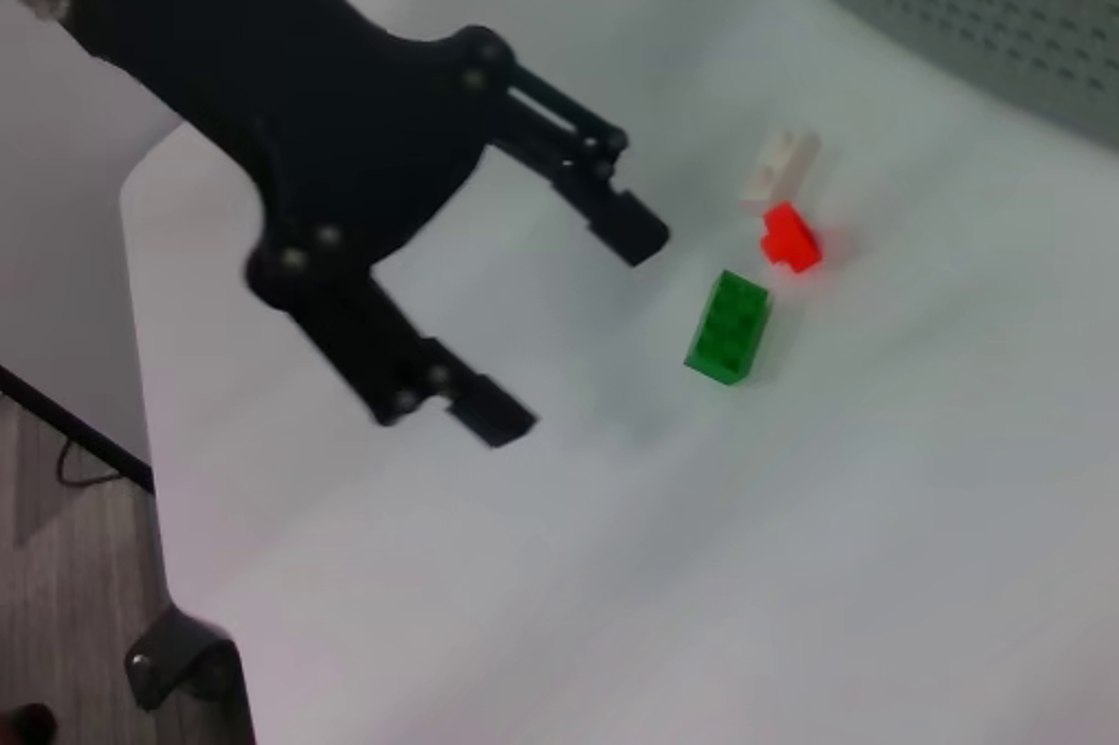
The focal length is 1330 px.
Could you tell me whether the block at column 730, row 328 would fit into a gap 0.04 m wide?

yes

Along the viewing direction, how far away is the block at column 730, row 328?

39.7 cm

